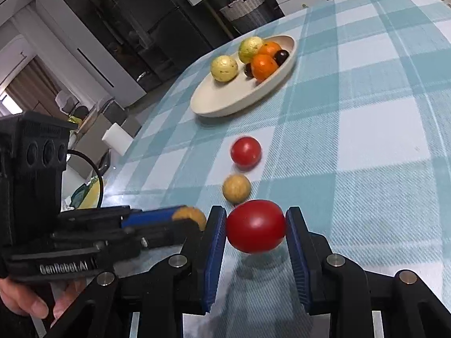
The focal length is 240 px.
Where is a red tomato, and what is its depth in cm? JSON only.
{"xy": [255, 225], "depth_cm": 11.6}
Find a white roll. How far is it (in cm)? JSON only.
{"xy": [115, 138], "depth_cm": 67.4}
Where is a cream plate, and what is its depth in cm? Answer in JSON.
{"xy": [214, 98], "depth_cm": 41.1}
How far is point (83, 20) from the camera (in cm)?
210.3
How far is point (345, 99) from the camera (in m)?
0.23
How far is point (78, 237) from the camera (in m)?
0.11
